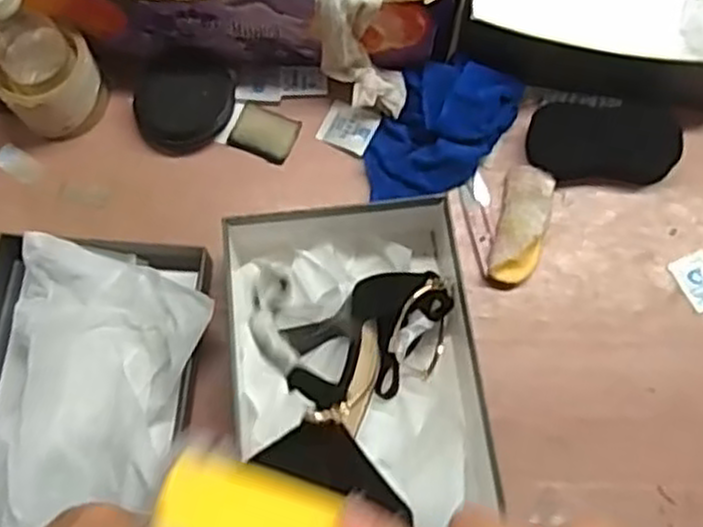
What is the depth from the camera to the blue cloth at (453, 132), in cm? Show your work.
Opposite edges: (370, 200), (522, 86)
Actual size across the view ≈ 16.7 cm
Size in the image = √((522 − 370)² + (200 − 86)²) = 190 px
Focal length ≈ 770 px
Depth = focal length × actual size ÷ size in the image = 770 × 16.7 ÷ 190 = 67.7 cm
